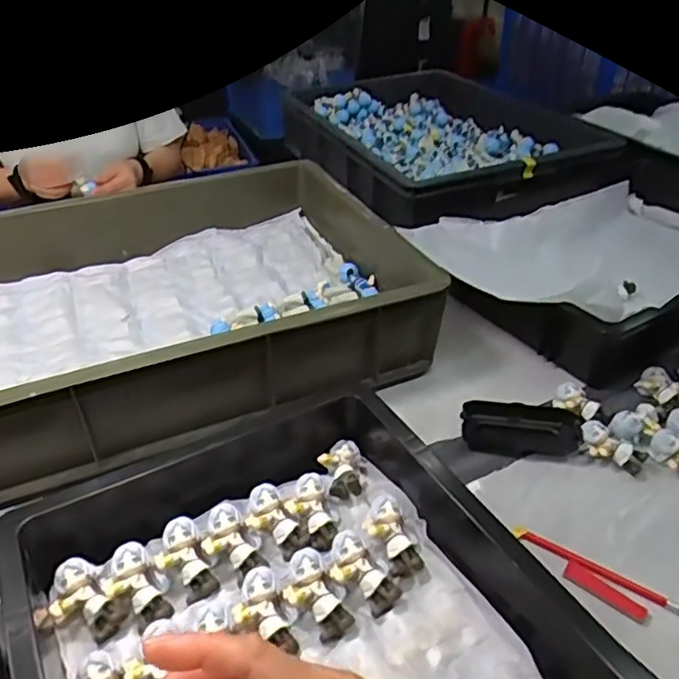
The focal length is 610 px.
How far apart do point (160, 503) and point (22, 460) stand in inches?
5.28

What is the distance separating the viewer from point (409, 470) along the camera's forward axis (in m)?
0.531

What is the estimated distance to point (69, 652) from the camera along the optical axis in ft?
1.351

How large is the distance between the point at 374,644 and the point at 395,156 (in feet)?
2.583

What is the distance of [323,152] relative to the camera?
1.058 m

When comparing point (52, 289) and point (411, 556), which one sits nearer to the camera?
point (411, 556)

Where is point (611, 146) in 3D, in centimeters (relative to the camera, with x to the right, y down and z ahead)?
(38.6, -27.3, 86.2)

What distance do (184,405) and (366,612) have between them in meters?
0.262

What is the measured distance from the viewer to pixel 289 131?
3.830 ft

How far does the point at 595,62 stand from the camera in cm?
193.7

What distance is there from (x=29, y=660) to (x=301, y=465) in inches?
10.09

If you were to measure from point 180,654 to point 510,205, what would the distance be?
0.784 meters

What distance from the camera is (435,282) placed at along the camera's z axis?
62.1 centimetres

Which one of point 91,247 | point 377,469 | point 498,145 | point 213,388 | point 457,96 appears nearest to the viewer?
point 377,469

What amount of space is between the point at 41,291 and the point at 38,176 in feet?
1.439

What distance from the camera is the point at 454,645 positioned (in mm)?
421

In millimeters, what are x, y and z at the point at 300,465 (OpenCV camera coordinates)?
(-35, 113, 548)

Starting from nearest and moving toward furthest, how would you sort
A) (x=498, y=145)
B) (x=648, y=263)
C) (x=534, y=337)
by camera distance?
(x=534, y=337) → (x=648, y=263) → (x=498, y=145)

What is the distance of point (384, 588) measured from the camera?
1.442 feet

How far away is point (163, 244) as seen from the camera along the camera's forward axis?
0.872 meters

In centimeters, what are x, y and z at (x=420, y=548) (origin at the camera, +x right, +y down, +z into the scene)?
(6.3, 16.4, 47.7)

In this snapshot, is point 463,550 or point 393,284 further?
point 393,284
